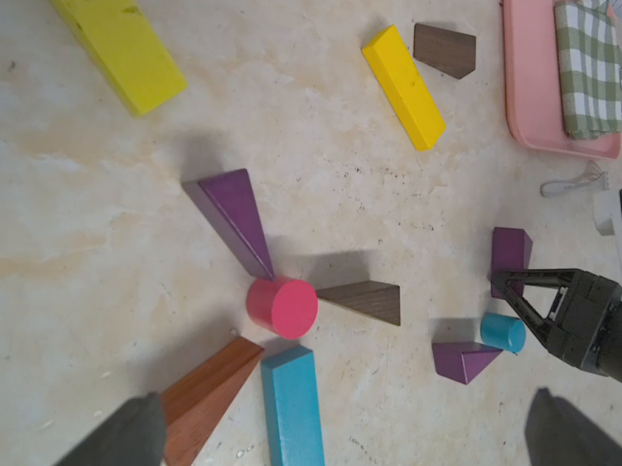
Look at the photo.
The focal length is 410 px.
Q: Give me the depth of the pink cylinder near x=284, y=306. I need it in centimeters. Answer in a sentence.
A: The pink cylinder near x=284, y=306 appears at a camera distance of 21.8 centimeters.
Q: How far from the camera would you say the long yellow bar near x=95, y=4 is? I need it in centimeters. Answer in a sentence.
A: From where the picture was taken, the long yellow bar near x=95, y=4 is about 18.2 centimeters away.
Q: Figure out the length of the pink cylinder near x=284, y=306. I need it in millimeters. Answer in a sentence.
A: At full length, the pink cylinder near x=284, y=306 measures close to 40 millimeters.
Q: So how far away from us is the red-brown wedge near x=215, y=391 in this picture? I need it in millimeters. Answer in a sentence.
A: In this image, the depth of the red-brown wedge near x=215, y=391 is roughly 194 millimeters.
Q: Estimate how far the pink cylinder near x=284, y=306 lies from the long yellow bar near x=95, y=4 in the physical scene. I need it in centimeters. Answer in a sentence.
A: distance from the long yellow bar near x=95, y=4 to the pink cylinder near x=284, y=306 is roughly 16.3 centimeters
